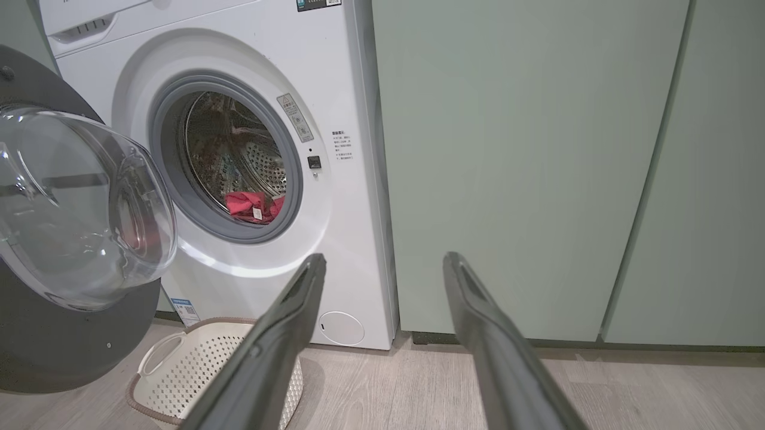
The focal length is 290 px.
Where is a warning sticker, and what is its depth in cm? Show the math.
Pixel: (285, 99)
Edge pixels: (283, 95), (309, 140)
Apparent size = sqrt((309 - 283)**2 + (140 - 95)**2) = 52 px
Real size ~ 8.6 cm
Depth = focal length * real size / apparent size = 290 * 8.6 / 52 = 48.0 cm
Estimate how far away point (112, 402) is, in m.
0.70
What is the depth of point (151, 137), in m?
0.59
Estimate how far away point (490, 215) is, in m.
0.53
